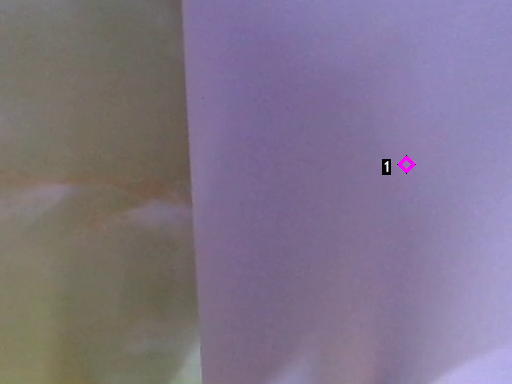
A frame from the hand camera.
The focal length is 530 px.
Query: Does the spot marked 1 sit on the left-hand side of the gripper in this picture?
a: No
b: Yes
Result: a
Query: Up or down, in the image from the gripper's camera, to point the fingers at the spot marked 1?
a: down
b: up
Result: b
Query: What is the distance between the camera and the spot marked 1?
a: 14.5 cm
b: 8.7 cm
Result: b
